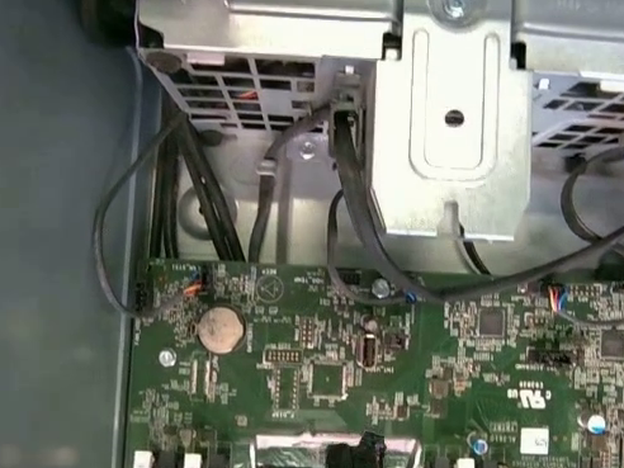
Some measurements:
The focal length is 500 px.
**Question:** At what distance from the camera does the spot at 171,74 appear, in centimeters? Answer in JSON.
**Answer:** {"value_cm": 17.8}

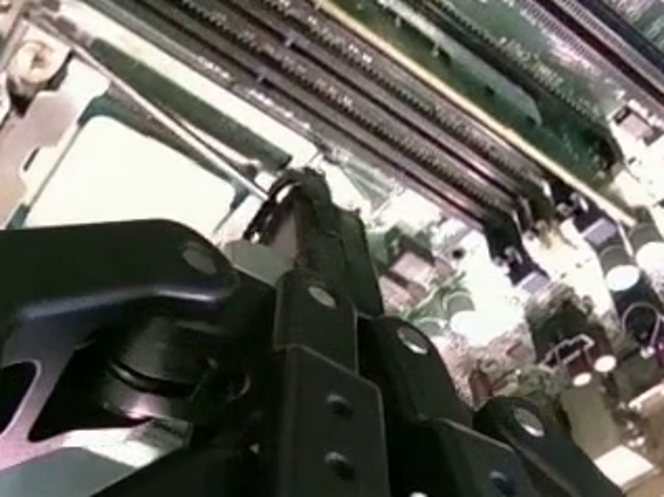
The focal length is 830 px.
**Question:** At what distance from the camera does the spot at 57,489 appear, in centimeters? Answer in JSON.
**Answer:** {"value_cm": 24.4}

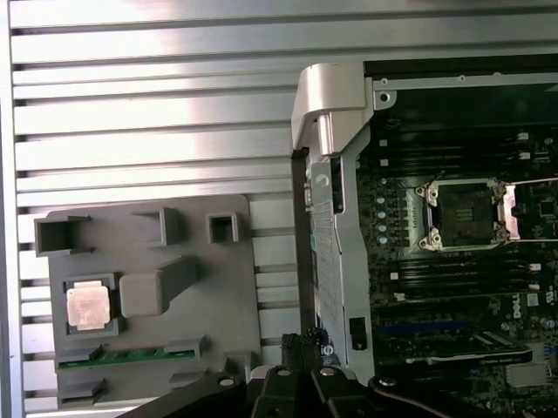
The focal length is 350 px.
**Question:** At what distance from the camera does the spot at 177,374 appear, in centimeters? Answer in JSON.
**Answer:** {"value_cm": 36.5}

